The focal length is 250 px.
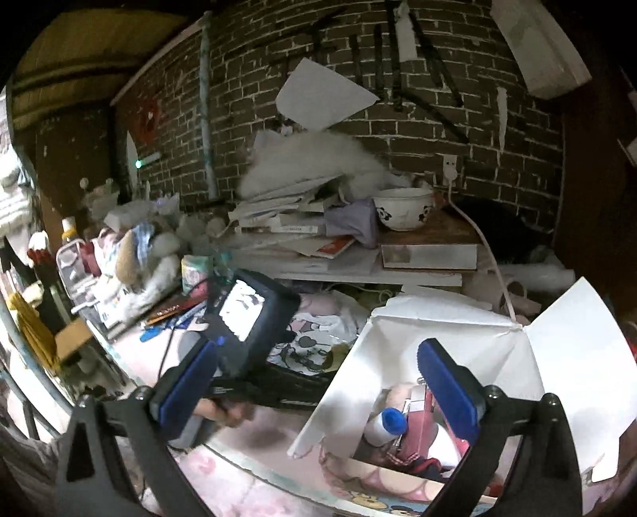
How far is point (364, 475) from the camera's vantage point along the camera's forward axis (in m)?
0.10

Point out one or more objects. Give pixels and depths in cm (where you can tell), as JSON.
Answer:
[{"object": "panda-printed bowl", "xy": [402, 211], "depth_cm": 37.1}, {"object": "dark brick wall", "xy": [398, 119], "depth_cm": 54.7}, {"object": "white shelf", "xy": [358, 275], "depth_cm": 39.4}, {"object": "white cable", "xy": [452, 177]}]

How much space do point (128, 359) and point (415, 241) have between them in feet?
1.84

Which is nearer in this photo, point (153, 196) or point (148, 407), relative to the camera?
point (148, 407)

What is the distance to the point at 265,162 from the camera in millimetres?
569

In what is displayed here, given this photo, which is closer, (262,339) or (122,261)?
(262,339)

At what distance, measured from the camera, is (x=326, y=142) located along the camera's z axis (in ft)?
1.75

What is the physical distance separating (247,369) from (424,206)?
1.152ft

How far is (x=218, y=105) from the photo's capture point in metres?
0.73

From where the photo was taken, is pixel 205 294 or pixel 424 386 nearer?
pixel 424 386

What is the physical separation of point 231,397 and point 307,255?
1.035 ft

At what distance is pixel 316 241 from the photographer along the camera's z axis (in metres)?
0.47

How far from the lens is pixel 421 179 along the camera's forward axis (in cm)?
58.7

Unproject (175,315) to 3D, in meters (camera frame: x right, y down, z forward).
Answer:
(-0.313, 0.100, 0.462)

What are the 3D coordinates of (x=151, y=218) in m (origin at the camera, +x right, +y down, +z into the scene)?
(-0.464, -0.143, 0.550)

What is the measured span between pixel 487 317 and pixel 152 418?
24.1 centimetres

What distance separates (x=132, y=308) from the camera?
1.307ft

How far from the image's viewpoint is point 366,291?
474 mm
